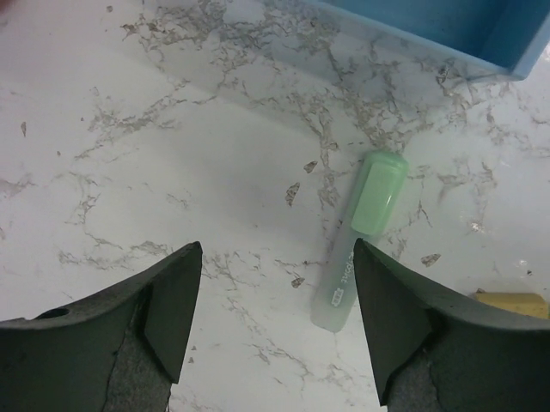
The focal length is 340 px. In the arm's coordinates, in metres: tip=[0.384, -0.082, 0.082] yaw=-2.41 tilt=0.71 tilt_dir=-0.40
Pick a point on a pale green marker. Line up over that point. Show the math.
Pale green marker: pixel (382, 173)
Spot straight below the gripper: (314, 210)
Error right in the picture ≈ 0.040 m
Error up in the picture ≈ 0.028 m
Picture right, in the arm's axes = (cos(yaw), sin(yaw)) = (cos(-2.41), sin(-2.41)) = (-0.744, -0.668)
Picture up, in the arm's axes = (-sin(yaw), cos(yaw)) = (0.668, -0.744)
Move = error right × picture right + error up × picture up = 0.040 × (-0.744, -0.668) + 0.028 × (0.668, -0.744) = (-0.011, -0.048) m
Goal = tip + move = (0.384, -0.082) + (-0.011, -0.048) = (0.373, -0.130) m
Distance to move = √((-0.011)² + (-0.048)²) = 0.049 m
Lined up before moving (within 0.02 m)? 0.049 ≥ 0.02, so no
